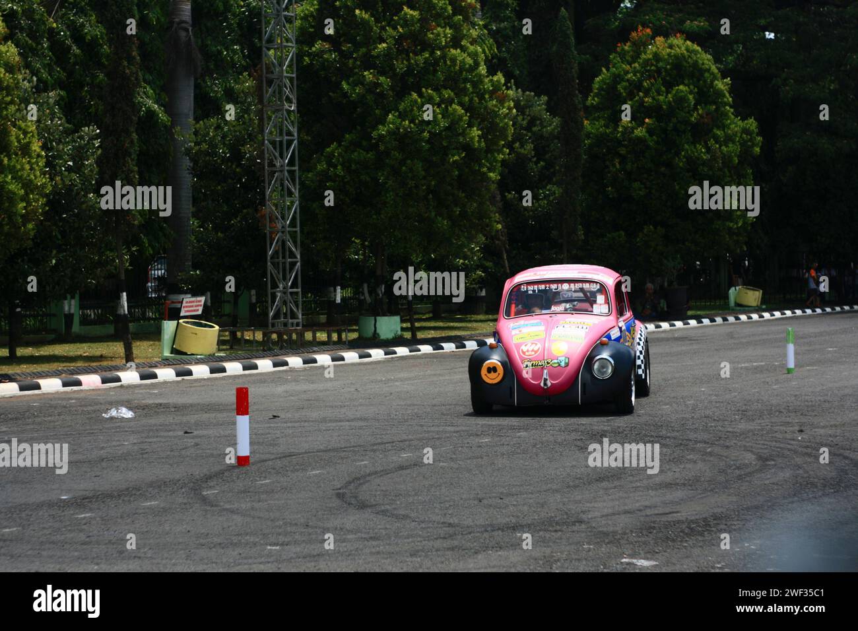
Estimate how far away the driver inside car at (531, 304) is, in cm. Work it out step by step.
Endpoints: (516, 304), (544, 304)
Real size ≈ 36.3 cm
Apparent size = 544 − 516 = 28 px
Focal length ≈ 1190 px
Depth = focal length × real size ÷ apparent size = 1190 × 36.3 ÷ 28 = 1542.8 cm
